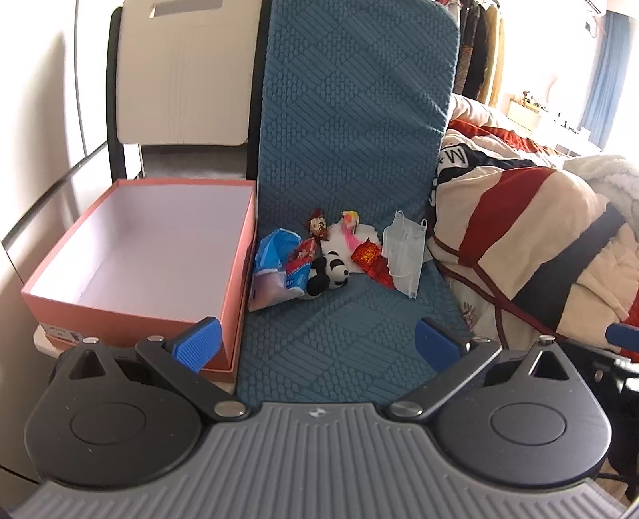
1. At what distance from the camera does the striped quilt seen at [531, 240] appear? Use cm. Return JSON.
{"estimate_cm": 37.2}
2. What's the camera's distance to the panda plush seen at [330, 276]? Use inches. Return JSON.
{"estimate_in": 19.4}
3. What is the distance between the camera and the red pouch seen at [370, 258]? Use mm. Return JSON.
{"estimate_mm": 563}
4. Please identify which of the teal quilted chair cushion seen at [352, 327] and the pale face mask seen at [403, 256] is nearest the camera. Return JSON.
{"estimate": "teal quilted chair cushion"}
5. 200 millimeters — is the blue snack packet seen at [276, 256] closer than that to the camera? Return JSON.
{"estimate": false}
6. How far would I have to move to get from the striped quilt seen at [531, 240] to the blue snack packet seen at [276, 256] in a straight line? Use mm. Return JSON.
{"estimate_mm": 388}
